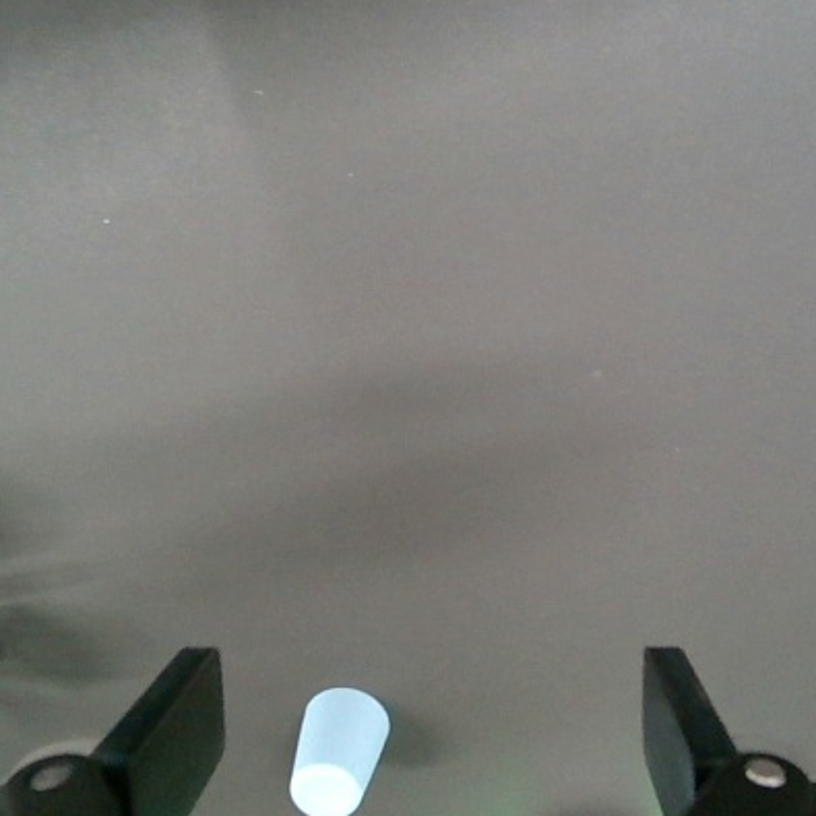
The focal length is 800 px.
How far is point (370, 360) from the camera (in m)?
0.60
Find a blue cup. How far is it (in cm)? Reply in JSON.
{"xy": [337, 752], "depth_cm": 63.5}
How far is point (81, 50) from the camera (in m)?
0.54
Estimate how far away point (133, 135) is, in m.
0.56
